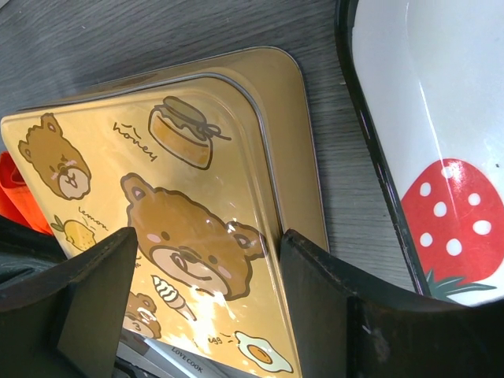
Input: If you stood where the camera is, facing the same way, which way, right or left, would you turn your head to look straight at the gold tin at x=171, y=153?
Output: left
Input: Assuming grippers parked at each side edge of the image and the closer one picks things up, will the right gripper pick up the gold tin at x=171, y=153?
Output: no
